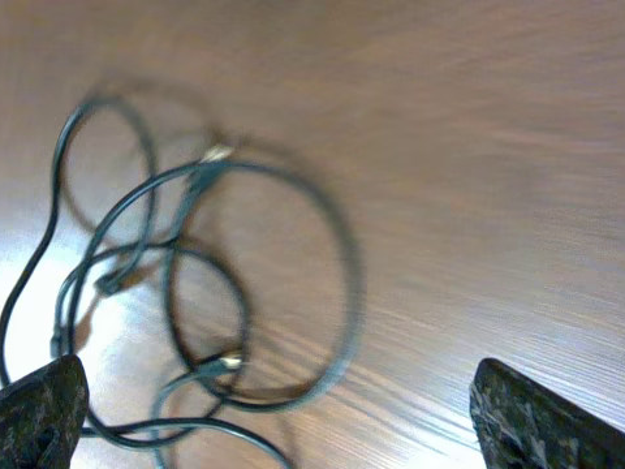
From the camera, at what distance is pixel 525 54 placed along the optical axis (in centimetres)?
21.9

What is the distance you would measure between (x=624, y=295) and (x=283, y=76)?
0.705ft

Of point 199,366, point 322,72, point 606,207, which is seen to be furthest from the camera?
point 199,366

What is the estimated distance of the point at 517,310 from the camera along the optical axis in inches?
9.20

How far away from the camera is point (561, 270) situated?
22.6 centimetres

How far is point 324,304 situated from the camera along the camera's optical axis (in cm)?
26.2

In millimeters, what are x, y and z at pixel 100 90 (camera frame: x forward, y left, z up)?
(288, 150, 102)

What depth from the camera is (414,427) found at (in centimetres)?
25.6

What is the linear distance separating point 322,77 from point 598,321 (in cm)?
19.5

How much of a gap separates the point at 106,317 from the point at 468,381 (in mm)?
254

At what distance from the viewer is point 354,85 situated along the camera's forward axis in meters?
0.242

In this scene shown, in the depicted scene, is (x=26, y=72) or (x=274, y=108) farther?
(x=26, y=72)

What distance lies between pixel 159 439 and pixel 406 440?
0.181 m

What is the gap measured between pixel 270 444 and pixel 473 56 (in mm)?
267

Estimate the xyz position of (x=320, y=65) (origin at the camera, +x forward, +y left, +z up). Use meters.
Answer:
(0.246, -0.005, 0.098)

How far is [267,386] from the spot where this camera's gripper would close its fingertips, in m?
0.198

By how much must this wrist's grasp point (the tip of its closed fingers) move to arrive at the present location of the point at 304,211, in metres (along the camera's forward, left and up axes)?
(0.164, -0.002, 0.048)

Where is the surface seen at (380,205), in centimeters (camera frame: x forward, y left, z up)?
(24.6, -3.9, 1.7)

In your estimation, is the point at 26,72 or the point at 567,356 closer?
the point at 567,356

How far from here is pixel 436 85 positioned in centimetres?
23.1

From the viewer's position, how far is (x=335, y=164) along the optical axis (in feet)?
0.822

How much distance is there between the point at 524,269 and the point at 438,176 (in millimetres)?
66

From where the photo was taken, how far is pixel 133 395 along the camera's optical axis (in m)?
0.312

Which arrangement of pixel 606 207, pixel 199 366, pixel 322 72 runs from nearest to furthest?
pixel 606 207 → pixel 322 72 → pixel 199 366

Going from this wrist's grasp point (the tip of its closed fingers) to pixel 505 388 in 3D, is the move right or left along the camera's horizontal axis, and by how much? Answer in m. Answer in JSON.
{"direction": "right", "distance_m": 0.044}

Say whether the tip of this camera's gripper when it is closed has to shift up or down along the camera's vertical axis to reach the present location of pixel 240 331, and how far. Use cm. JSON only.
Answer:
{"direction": "down", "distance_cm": 3.0}

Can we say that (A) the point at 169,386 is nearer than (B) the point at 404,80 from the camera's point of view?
No
